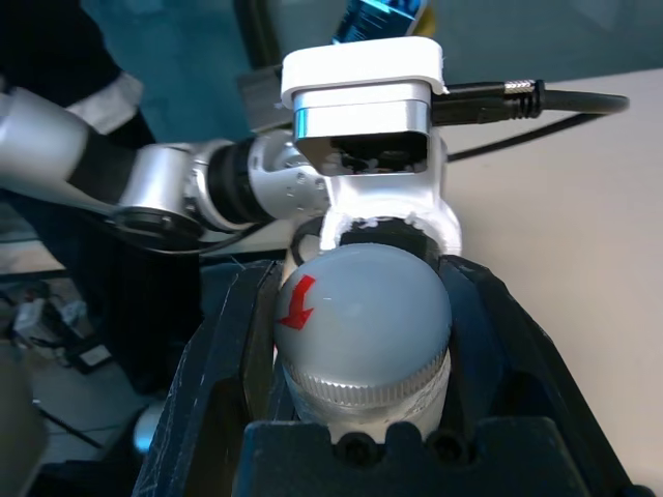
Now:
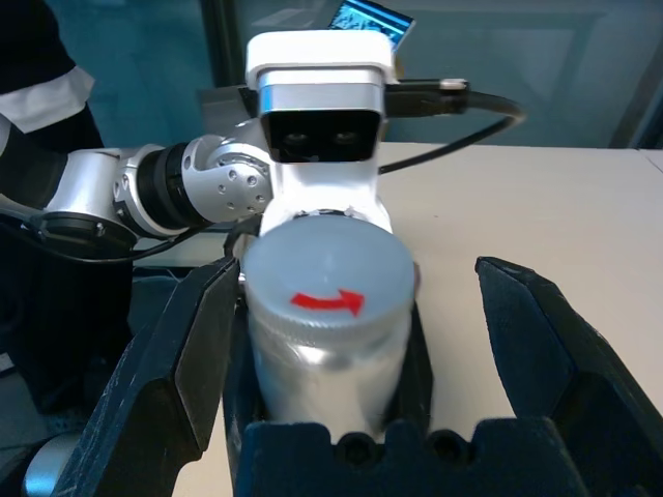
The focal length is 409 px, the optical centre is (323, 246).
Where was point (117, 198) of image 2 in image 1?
[187, 193]
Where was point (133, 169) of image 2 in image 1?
[202, 165]
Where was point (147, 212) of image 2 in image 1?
[216, 208]
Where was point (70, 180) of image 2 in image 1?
[142, 181]
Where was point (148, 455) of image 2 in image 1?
on the gripper
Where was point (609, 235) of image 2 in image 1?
out of view
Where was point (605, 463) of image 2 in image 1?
on the gripper
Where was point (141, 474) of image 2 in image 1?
on the gripper
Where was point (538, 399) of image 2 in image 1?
on the gripper
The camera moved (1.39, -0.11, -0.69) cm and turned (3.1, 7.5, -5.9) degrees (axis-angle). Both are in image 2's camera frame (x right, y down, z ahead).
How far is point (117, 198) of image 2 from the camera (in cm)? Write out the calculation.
Same point in image 1: (187, 193)
Lens distortion: small
Corrected for the turn = (187, 193) rotated by (-3.1, -7.5, 5.9) degrees = (131, 196)
Shift in x = 131 - 117 = 14 px
Pixels from centre = 131 - 323 = -192 px
Depth = (focal length * move right - pixels from centre * move ahead) / shift = (409 * 1.39 - (-192) * (-0.69)) / 14 = (568.51 - 132.48) / 14 = 436.03 / 14 = 31.1 cm
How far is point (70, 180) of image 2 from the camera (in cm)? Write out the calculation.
Same point in image 1: (142, 181)
Lens distortion: small
Corrected for the turn = (142, 181) rotated by (-3.1, -7.5, 5.9) degrees = (83, 178)
Shift in x = 83 - 70 = 13 px
Pixels from centre = 83 - 323 = -240 px
Depth = (focal length * move right - pixels from centre * move ahead) / shift = (409 * 1.39 - (-240) * (-0.69)) / 13 = (568.51 - 165.6) / 13 = 402.91 / 13 = 31.0 cm
